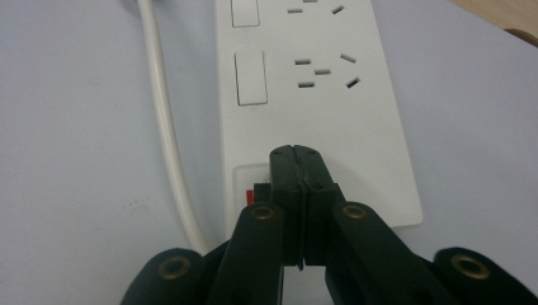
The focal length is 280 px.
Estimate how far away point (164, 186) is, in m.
0.14
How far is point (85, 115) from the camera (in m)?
0.15
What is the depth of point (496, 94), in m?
0.16
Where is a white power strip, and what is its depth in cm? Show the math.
Location: (307, 94)
Opposite edges: (221, 118), (396, 108)
Size in pixels = sqrt((396 - 221)^2 + (118 - 108)^2) = 175 px
Real size: about 8.2 cm
Depth = focal length * real size / size in pixels = 280 * 8.2 / 175 = 13.1 cm
